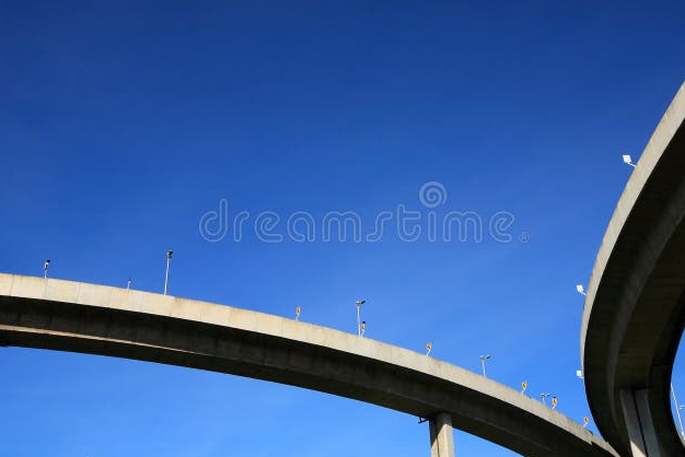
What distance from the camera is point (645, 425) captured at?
3489 centimetres

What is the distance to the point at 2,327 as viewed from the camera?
27.5 metres

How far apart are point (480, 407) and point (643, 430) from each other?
7.49 m

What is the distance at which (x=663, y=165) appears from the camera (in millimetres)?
21888

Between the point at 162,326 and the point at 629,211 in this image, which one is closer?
the point at 629,211

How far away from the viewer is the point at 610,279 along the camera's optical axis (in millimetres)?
27606

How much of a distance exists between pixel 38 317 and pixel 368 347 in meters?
13.0

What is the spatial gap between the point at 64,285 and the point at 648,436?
2628 centimetres

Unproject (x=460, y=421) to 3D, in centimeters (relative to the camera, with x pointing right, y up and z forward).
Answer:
(568, -931, 3664)

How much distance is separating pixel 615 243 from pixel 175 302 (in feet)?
52.7

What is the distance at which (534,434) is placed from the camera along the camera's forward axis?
39.0 meters

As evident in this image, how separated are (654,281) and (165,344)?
715 inches

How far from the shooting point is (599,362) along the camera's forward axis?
34047mm

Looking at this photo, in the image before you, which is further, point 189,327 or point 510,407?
point 510,407

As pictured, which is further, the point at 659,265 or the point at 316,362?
the point at 316,362

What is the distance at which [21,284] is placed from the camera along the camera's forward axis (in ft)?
88.3

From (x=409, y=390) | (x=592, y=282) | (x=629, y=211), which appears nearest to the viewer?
(x=629, y=211)

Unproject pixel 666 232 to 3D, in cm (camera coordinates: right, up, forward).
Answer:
(1043, -12, 2409)

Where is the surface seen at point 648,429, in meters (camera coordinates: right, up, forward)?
(14.14, -9.28, 34.89)

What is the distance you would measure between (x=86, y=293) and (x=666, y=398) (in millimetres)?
27216

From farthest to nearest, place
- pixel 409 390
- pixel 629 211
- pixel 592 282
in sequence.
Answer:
pixel 409 390 > pixel 592 282 > pixel 629 211

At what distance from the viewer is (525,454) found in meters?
40.6

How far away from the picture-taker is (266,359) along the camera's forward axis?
102 ft
